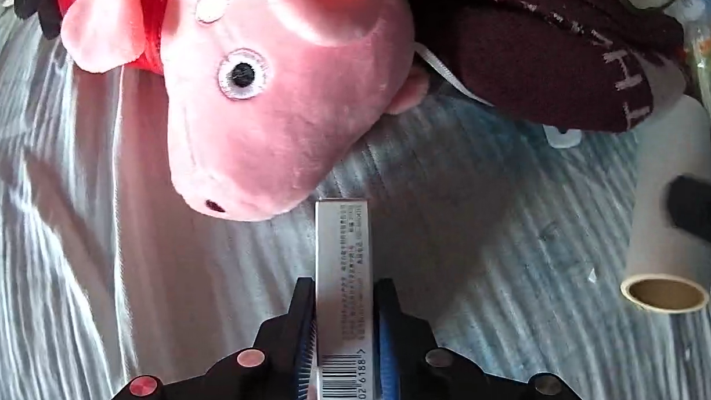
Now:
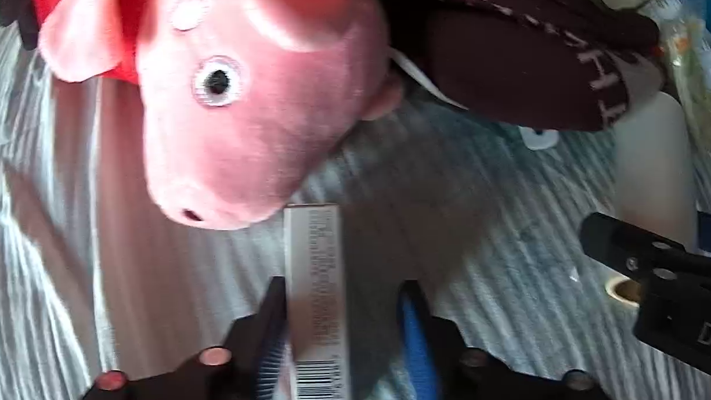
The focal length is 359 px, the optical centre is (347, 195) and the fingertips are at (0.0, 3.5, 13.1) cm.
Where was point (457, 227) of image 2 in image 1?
[477, 225]
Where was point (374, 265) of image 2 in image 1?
[395, 260]
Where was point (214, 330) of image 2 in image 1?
[234, 320]
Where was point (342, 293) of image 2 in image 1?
[369, 288]
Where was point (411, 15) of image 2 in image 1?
[437, 10]
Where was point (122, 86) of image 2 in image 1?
[145, 76]
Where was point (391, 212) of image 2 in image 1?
[413, 207]
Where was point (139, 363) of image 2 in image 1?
[158, 351]
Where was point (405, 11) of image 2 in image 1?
[431, 6]
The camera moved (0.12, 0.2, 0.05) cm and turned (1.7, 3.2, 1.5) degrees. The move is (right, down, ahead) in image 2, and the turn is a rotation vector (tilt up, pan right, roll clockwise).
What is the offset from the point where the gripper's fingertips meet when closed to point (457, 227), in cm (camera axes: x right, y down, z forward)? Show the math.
In image 1: (477, 225)
Lens distortion: small
With the camera's turn undone = (477, 225) rotated by (-1.7, -3.2, -1.5) degrees = (456, 232)
Disparity in y = 232 − 227 = 5 px, too small to triangulate
Depth by eye ≈ 15.0 cm
Right of the camera ≈ 4.8 cm
Down from the camera ≈ 1.4 cm
From the fingertips = (right, down, depth) − fingertips = (4.8, 1.4, 15.0) − (0.0, 3.5, 13.1) = (4.8, -2.1, 1.9) cm
Would the fingertips close on that exact spot? no
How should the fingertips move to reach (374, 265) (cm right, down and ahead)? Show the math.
In image 1: (395, 260)
Lens distortion: small
With the camera's turn undone = (395, 260) rotated by (-1.7, -3.2, -1.5) degrees = (377, 270)
Disparity in y = 270 − 265 = 5 px, too small to triangulate
Depth by eye ≈ 14.2 cm
Right of the camera = (x − centre x) × depth ÷ focal length = (374 − 347) × 14.2 ÷ 359 = 1.1 cm
Down from the camera = (y − centre y) × depth ÷ focal length = (265 − 195) × 14.2 ÷ 359 = 2.8 cm
From the fingertips = (right, down, depth) − fingertips = (1.1, 2.8, 14.2) − (0.0, 3.5, 13.1) = (1.1, -0.7, 1.1) cm
Would the fingertips close on that exact spot? maybe
